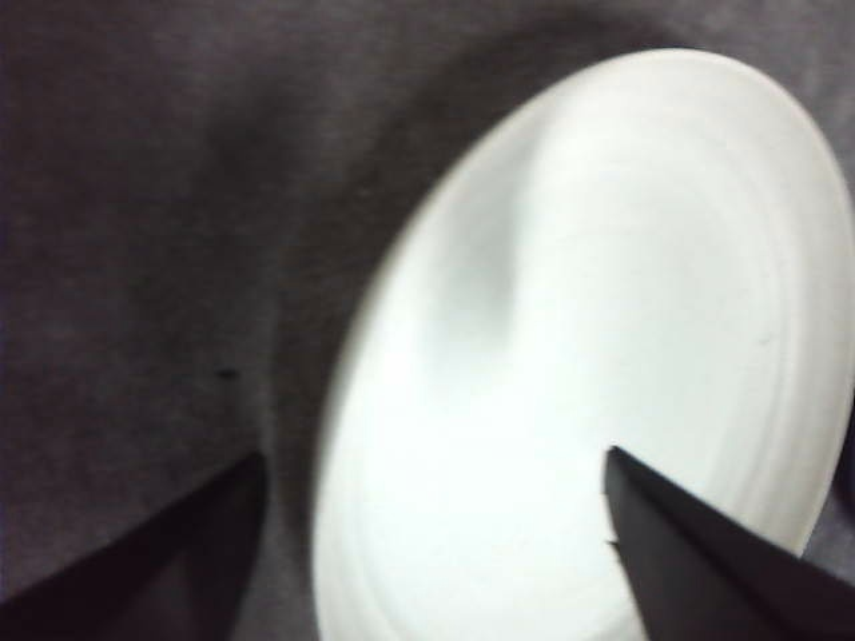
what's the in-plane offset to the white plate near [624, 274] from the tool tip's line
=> right 5.5cm and up 2.0cm
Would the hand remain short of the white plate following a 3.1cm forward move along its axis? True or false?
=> true
